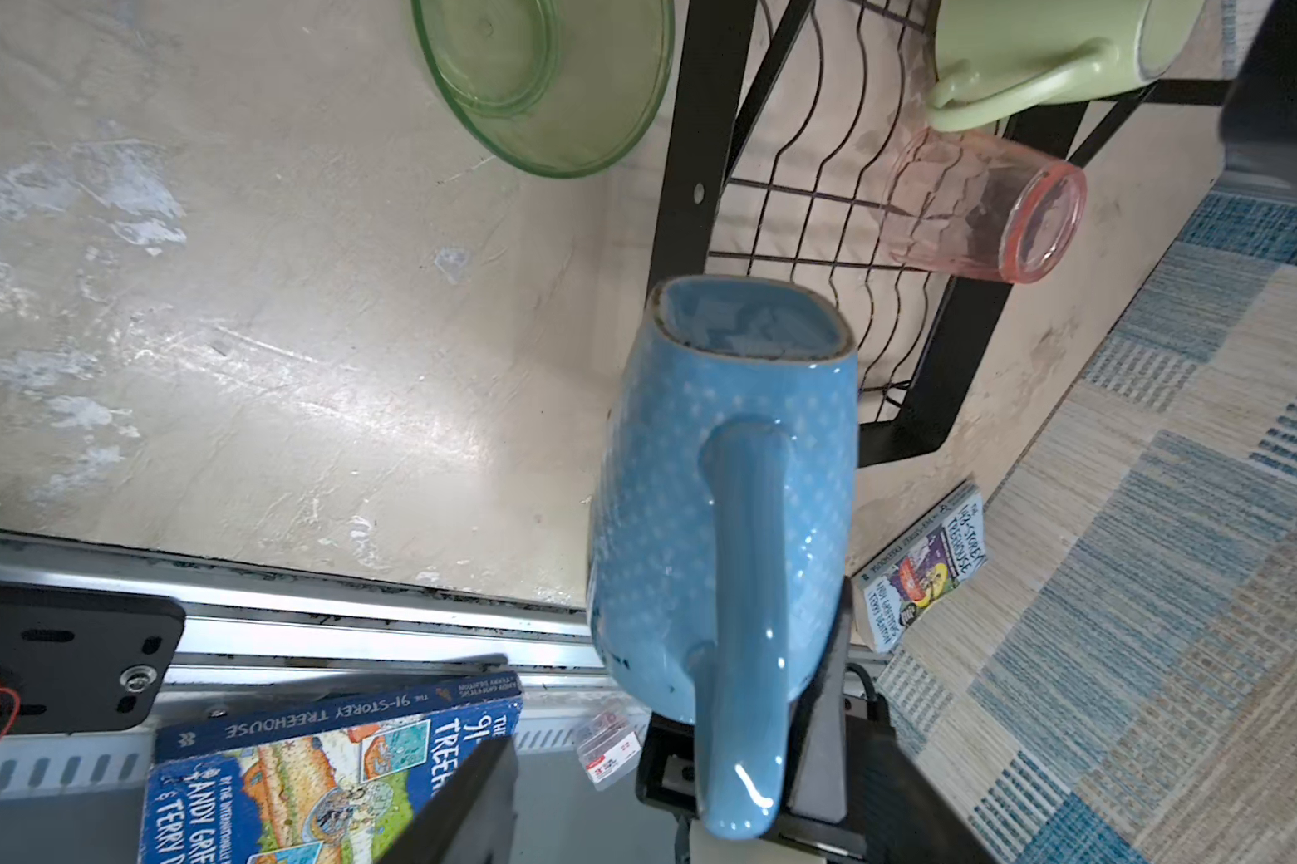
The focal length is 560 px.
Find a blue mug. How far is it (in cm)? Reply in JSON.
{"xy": [721, 507], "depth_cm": 11.3}
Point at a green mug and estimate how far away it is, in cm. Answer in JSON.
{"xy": [1048, 36], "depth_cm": 29.0}
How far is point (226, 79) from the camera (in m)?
0.20
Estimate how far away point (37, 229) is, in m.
0.20
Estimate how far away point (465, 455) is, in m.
0.32
